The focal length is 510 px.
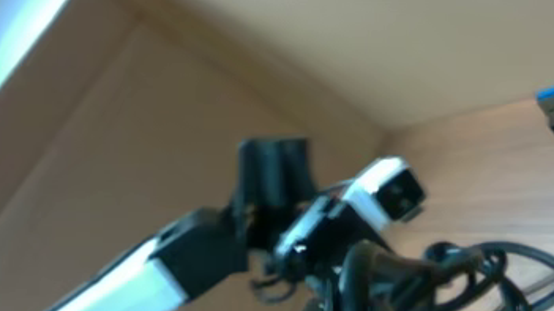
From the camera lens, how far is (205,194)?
1128mm

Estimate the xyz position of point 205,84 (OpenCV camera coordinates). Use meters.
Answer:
(-0.150, -0.157, 1.148)

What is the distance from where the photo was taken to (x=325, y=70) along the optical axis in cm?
113.0

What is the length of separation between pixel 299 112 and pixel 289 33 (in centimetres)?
20.5

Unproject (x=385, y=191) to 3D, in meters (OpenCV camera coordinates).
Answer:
(0.093, 0.031, 0.427)

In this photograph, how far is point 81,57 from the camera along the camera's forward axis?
1.087 metres

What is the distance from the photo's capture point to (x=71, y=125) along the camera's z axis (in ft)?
3.541

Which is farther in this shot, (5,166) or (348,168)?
(348,168)

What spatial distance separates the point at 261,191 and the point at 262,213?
21 mm

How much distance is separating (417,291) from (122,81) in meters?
0.899

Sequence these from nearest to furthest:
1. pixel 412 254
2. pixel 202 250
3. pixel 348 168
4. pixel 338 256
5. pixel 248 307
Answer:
1. pixel 338 256
2. pixel 202 250
3. pixel 412 254
4. pixel 248 307
5. pixel 348 168

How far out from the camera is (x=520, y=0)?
60.5 cm

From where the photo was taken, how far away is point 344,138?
120.5 cm

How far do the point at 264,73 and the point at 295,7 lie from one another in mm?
264

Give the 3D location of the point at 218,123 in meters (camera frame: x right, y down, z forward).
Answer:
(-0.122, -0.070, 1.149)

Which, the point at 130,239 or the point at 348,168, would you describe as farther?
the point at 348,168

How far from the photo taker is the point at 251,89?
1.170 metres

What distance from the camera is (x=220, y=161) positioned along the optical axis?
1.143m

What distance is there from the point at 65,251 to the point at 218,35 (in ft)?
1.767

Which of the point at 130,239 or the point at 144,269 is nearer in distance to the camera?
the point at 144,269

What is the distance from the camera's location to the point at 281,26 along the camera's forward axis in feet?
3.406

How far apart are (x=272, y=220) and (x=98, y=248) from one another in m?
0.695

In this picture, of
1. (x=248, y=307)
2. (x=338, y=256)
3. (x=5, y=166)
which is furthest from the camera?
(x=248, y=307)
